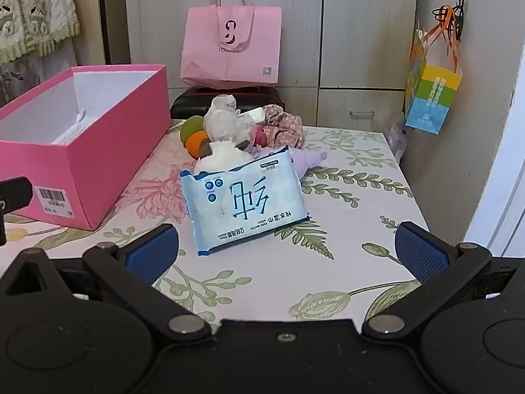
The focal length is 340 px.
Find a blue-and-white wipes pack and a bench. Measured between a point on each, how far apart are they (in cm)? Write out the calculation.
Blue-and-white wipes pack: pixel (245, 206), depth: about 33.4 cm
Bench: pixel (353, 236), depth: about 35.3 cm
Offset in the image plane: about 11.8 cm
Depth offset = 35.3 - 33.4 = 1.9 cm
Distance = sqrt(offset in the image plane^2 + depth offset^2) = sqrt(11.8^2 + 1.9^2) = 12.0 cm
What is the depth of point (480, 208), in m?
0.72
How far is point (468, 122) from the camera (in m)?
0.78
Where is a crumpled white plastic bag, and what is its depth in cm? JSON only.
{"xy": [228, 116], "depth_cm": 41.5}
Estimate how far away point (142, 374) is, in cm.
4.1
